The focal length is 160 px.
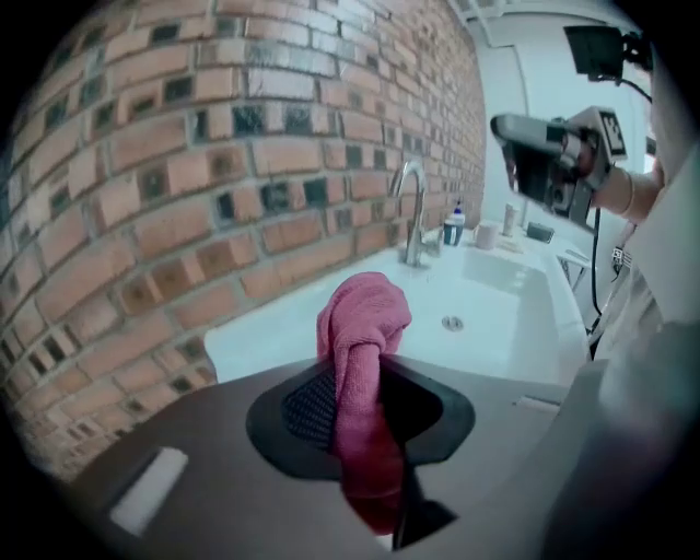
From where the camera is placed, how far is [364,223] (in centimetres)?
37.4

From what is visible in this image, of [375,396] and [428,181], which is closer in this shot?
[375,396]

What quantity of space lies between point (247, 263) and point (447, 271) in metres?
0.58

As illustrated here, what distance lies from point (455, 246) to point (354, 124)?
542 millimetres

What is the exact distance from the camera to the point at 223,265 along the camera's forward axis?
0.21 metres

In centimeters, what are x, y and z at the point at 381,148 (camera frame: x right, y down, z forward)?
(6.9, -30.1, 32.3)

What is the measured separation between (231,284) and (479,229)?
779 millimetres

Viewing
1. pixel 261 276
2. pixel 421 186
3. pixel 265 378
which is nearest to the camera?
pixel 265 378

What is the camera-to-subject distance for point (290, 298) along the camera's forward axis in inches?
11.72

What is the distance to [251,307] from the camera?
263 millimetres

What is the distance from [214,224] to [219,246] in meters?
0.03

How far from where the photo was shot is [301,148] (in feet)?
0.73

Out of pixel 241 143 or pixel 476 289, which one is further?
pixel 476 289

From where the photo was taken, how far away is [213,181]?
0.17 meters

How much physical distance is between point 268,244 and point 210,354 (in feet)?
0.68

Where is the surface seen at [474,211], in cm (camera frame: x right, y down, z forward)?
(92.9, -50.1, 103.2)

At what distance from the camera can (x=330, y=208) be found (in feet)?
1.00

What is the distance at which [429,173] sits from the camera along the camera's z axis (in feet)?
1.59

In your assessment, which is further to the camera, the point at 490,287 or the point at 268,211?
the point at 490,287

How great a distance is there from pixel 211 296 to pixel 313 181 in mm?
256

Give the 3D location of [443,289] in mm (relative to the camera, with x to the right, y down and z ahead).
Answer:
(309, 39, 510)

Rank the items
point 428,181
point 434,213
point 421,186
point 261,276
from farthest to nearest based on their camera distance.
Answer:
1. point 434,213
2. point 428,181
3. point 421,186
4. point 261,276

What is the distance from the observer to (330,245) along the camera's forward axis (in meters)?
0.34
